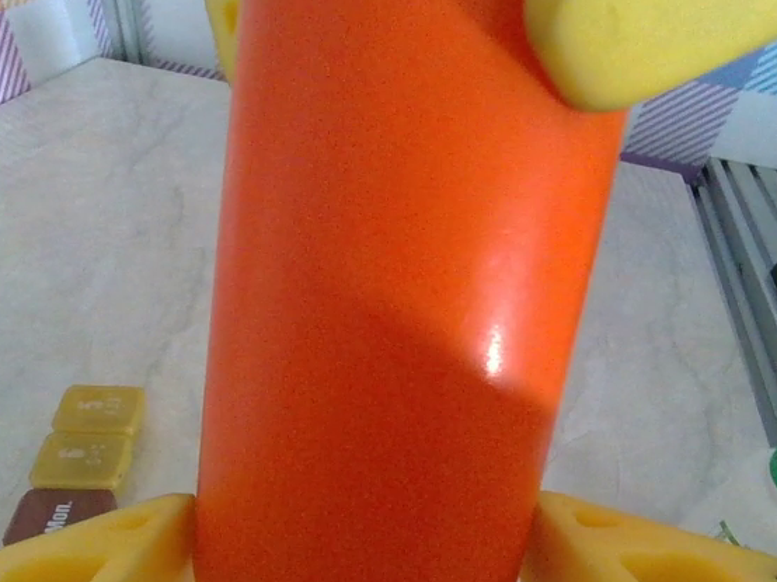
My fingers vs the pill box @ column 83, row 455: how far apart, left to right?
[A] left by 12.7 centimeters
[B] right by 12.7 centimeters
A
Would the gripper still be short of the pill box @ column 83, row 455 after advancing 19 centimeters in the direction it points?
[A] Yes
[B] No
B
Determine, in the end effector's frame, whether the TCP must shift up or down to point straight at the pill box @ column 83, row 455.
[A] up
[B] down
B
